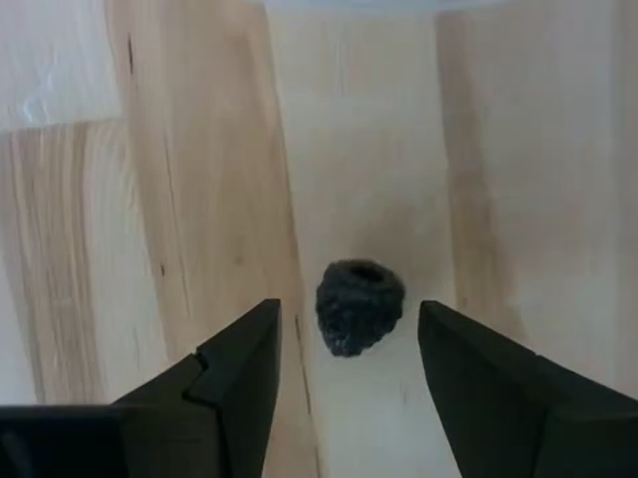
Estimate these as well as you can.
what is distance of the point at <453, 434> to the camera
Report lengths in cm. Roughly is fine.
9 centimeters
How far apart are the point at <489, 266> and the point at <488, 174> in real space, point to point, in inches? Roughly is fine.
1 inch
